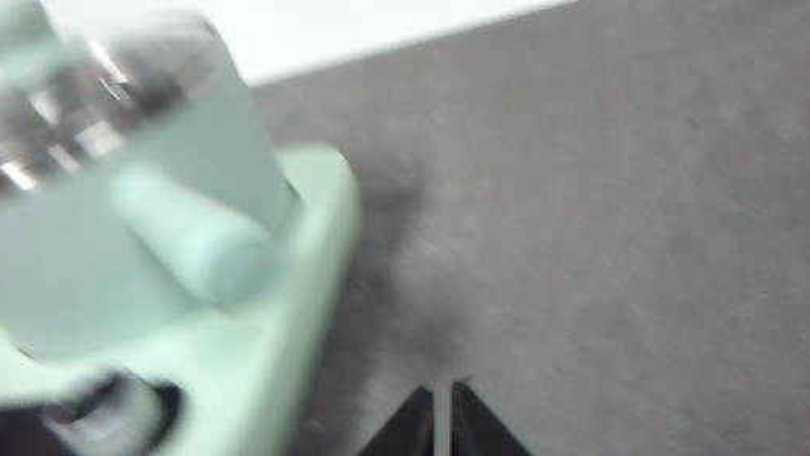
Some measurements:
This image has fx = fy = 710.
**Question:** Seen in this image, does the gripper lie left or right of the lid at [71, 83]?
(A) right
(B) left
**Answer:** A

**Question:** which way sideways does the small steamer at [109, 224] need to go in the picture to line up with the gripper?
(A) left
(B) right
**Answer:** B

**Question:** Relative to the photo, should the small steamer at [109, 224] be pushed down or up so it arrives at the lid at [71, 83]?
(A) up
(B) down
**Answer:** A

